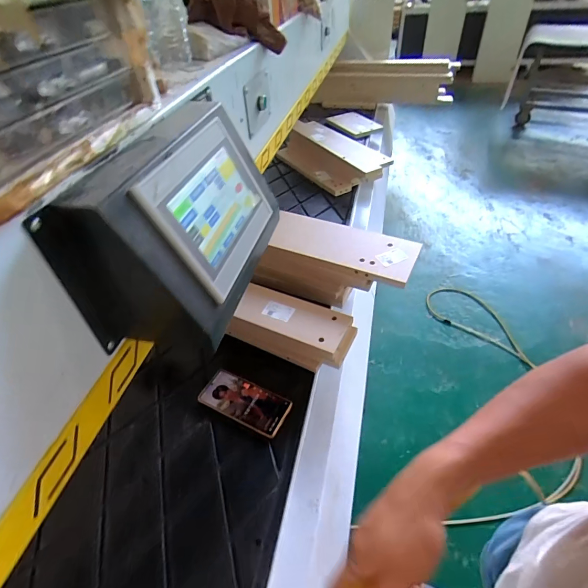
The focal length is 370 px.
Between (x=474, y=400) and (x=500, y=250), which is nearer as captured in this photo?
(x=474, y=400)

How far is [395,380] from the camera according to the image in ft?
5.526

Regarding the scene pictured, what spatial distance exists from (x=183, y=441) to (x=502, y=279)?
208.3cm

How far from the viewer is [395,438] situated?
1.486m

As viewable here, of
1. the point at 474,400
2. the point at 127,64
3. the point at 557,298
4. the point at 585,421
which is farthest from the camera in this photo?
the point at 557,298

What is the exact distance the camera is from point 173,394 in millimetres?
700

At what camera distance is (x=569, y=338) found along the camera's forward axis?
184.2 cm

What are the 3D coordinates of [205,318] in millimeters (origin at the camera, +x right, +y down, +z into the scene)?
(-97, 27, 399)

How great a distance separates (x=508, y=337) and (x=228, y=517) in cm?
171.8

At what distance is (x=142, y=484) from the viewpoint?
59.2cm

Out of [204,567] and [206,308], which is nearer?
[206,308]

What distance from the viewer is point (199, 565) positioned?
51.8 cm

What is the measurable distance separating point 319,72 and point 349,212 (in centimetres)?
60.9

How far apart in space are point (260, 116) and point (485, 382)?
1.505 meters

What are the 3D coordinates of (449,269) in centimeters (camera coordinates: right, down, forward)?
(93.7, -14.7, 220.9)

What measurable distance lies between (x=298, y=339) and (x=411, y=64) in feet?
5.855

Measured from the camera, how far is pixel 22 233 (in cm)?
29.7

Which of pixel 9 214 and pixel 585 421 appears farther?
pixel 585 421

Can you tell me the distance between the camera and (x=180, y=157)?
0.395m

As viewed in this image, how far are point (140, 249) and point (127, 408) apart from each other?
0.464 meters

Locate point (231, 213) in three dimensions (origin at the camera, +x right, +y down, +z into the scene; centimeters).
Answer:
(-7.9, -10.1, 46.2)

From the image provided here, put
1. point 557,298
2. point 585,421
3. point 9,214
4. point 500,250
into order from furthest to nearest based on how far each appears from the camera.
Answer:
point 500,250 > point 557,298 > point 585,421 > point 9,214

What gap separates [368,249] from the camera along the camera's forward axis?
2.621 ft
